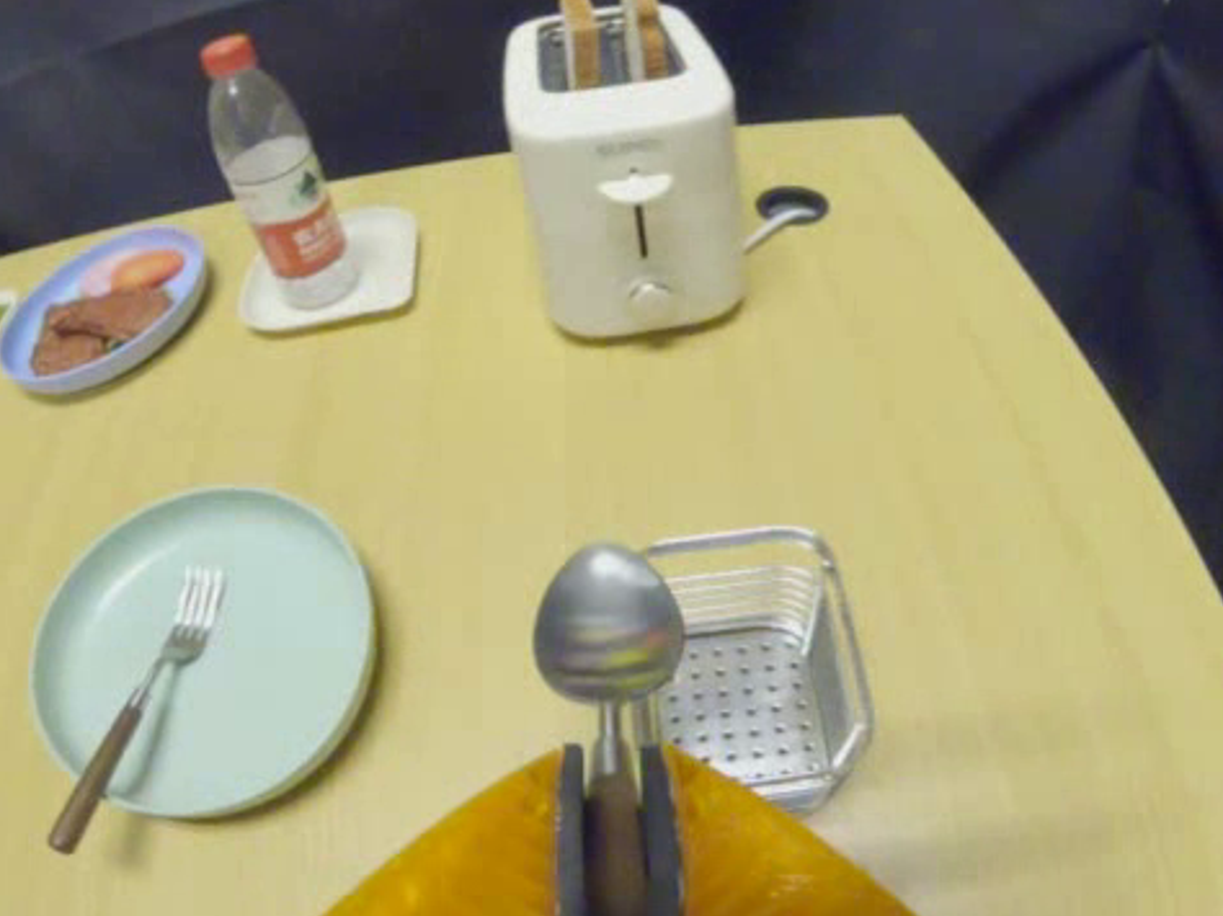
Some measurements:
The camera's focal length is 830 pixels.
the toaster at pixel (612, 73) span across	11.5 cm
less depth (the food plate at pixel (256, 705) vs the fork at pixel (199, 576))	The food plate
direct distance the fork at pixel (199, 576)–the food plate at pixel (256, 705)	9.9 cm
